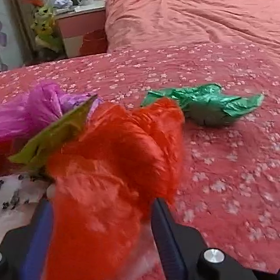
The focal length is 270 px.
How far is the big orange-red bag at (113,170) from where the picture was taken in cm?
17.5 cm
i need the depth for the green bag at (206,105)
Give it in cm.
28.3 cm
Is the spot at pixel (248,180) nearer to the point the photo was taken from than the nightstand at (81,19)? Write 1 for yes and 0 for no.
1
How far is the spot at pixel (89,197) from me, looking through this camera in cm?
15.2 cm
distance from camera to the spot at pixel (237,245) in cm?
19.1 cm
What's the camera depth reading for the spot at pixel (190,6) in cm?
159.4 cm
